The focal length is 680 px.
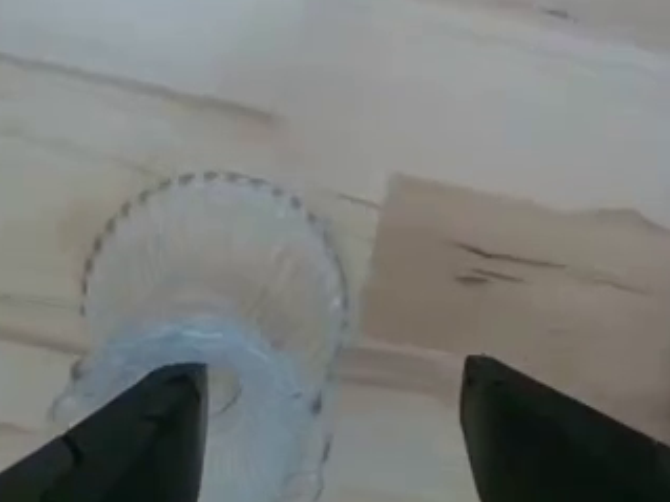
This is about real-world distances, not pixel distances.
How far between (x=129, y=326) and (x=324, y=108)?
0.08 m

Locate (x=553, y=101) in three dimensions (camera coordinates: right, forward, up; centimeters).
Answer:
(5.8, 18.8, 4.0)

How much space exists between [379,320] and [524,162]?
0.06 m

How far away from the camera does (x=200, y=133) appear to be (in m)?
0.18

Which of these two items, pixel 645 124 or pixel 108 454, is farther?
pixel 645 124

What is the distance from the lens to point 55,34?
0.17 meters

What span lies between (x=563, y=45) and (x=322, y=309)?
0.10 meters

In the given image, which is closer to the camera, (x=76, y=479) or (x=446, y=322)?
(x=76, y=479)

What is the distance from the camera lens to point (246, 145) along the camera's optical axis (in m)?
0.18

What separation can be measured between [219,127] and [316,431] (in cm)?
8.9

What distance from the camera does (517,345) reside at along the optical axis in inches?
7.76

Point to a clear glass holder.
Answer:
[213, 358]

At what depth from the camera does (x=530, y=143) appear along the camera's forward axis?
0.19 metres

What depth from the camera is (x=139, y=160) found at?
0.18m

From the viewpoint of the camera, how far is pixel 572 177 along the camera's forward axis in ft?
0.63

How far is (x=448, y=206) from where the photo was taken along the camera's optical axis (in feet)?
0.62

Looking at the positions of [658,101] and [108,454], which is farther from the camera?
[658,101]

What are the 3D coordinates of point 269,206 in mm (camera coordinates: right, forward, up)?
(-18, 182, 12)
